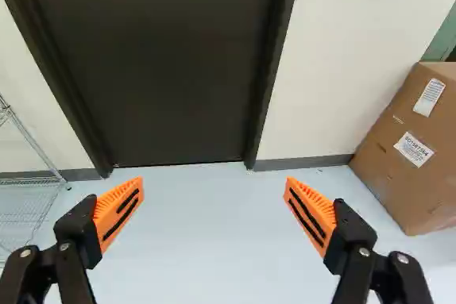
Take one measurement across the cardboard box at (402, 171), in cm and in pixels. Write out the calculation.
Physical size ≈ 73.2 cm
Opposite edges: (402, 86), (402, 228)
Apparent size = 228 - 86 = 142 px
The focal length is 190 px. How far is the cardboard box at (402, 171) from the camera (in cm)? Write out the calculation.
Distance from the camera = focal length · physical size / apparent size = 190 · 73.2 / 142 = 97.9 cm
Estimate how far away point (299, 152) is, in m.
1.216
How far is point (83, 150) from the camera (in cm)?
112.0
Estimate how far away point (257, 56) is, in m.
0.896
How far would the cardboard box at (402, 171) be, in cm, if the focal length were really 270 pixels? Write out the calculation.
Distance from the camera = focal length · physical size / apparent size = 270 · 73.2 / 142 = 139.2 cm
